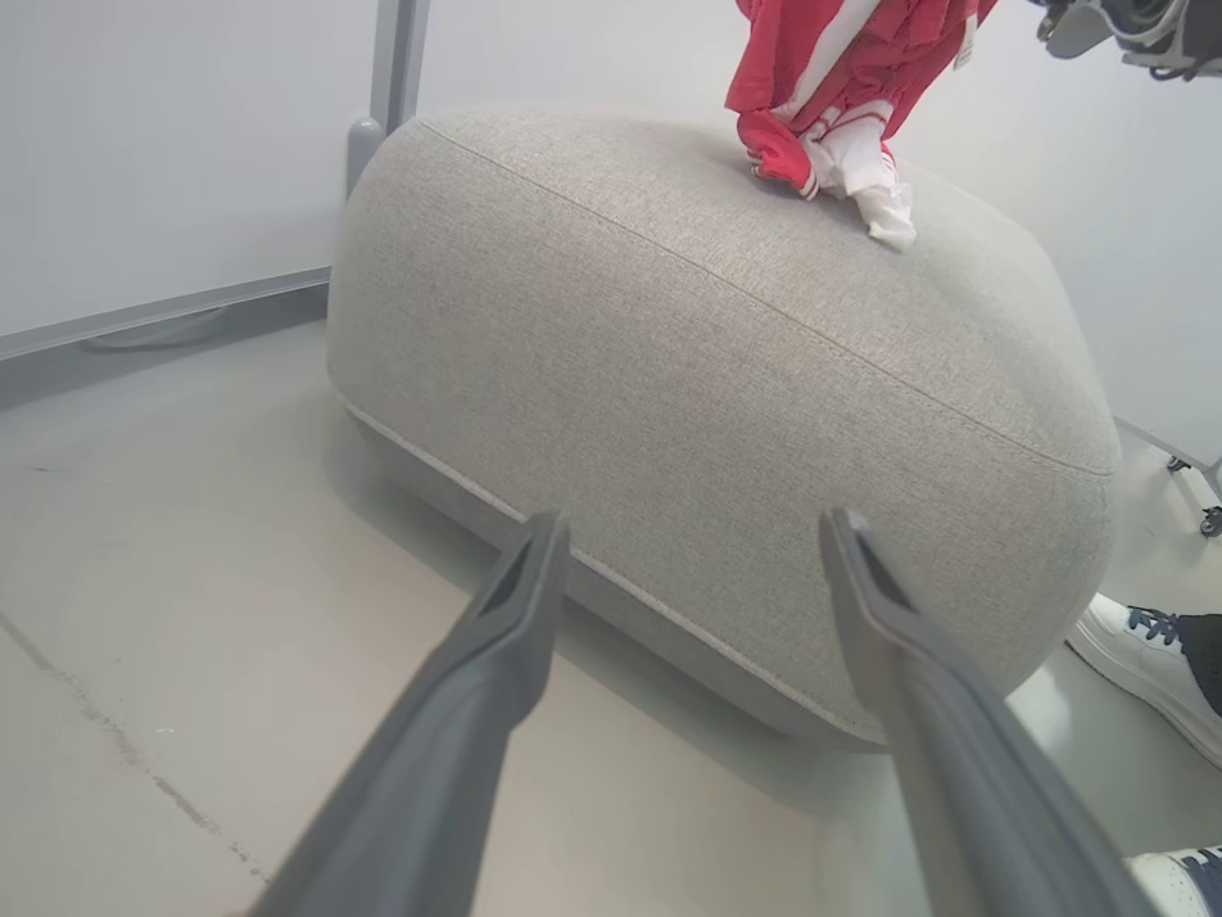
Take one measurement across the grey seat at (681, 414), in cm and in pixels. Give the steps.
Actual size ≈ 52.3 cm
Edge pixels: (326, 337), (1119, 509)
Size in the image = sqrt((1119 - 326)^2 + (509 - 337)^2) = 811 px
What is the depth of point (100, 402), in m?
0.507
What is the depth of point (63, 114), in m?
0.408
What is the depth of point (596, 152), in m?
0.389
